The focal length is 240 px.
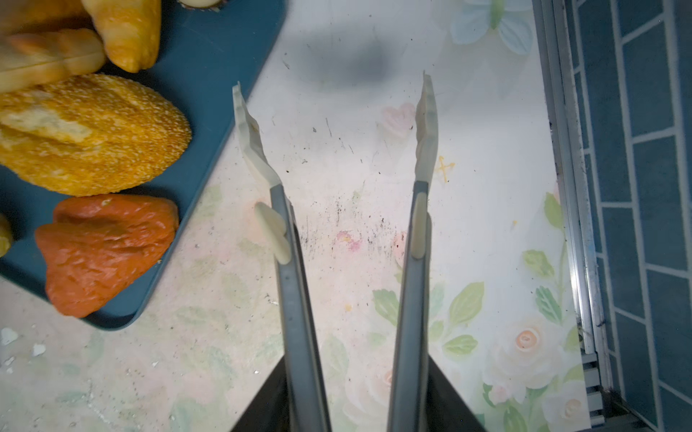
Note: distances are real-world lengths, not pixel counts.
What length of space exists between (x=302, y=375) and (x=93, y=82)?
286mm

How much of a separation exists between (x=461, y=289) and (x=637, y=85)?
25.5 cm

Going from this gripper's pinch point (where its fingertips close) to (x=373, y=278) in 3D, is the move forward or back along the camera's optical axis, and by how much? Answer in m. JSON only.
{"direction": "forward", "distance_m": 0.173}

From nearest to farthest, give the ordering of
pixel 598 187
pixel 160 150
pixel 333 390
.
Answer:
pixel 160 150 < pixel 333 390 < pixel 598 187

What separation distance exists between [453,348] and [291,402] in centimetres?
25.7

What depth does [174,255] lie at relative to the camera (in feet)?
0.86

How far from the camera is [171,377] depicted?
0.27m

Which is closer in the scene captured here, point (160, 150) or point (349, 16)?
point (160, 150)

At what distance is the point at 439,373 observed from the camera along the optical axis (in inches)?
3.16

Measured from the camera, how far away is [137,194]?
252 millimetres

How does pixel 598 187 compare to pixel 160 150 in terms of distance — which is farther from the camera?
pixel 598 187

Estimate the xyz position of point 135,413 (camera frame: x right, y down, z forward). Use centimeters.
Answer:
(-24.9, 20.0, 27.8)

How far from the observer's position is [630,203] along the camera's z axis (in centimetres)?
26.6

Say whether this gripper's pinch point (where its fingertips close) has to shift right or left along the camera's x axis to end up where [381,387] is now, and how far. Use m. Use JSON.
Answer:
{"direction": "right", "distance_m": 0.034}

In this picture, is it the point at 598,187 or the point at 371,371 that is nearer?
the point at 371,371

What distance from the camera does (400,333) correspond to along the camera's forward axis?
7.6cm

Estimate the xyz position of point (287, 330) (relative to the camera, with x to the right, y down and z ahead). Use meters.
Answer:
(-0.021, 0.031, 0.078)

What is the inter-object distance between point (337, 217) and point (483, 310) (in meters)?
0.19

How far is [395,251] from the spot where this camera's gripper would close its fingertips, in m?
0.18

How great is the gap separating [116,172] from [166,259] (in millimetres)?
87

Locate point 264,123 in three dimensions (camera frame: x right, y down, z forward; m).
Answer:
(-0.091, -0.100, 0.253)

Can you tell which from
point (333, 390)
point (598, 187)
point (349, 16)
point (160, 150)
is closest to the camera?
point (160, 150)

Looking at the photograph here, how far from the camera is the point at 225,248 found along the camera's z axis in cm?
26.3

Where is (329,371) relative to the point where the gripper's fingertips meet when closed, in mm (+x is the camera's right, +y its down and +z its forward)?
(-25, 102, 180)

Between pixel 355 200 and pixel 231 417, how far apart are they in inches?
10.66

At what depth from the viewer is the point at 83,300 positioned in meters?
0.23

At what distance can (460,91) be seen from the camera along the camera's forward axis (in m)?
0.25
